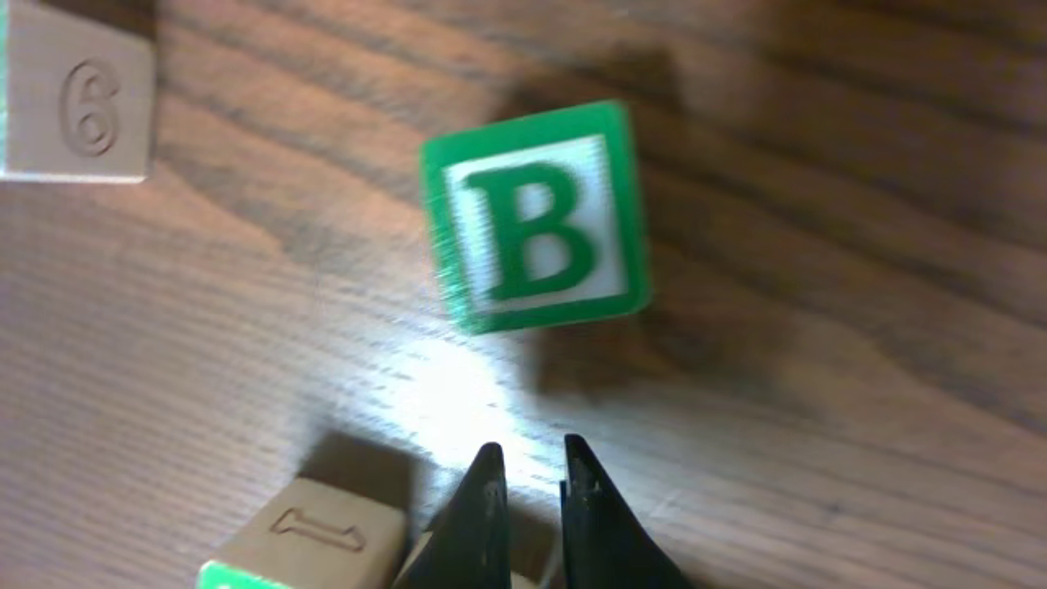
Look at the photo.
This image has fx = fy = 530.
I need the width of the cube at (532,193). Answer in millimeters. Number only.
30
How far off is the cube at (532,193) from whoever took this picture, in millimeters? Number only.
76
